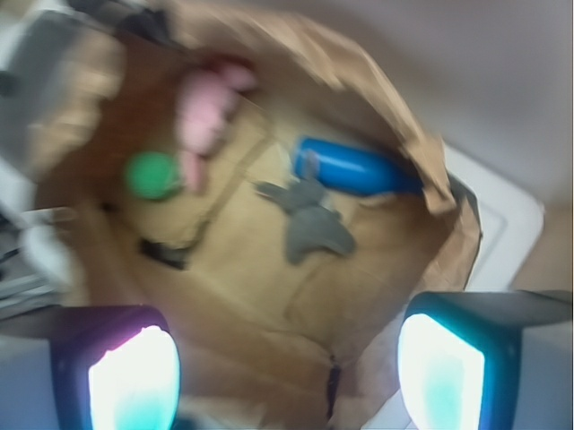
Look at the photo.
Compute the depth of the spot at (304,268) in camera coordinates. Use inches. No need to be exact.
10in
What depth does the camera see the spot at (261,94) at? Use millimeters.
242mm
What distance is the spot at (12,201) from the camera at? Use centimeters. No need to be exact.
27cm
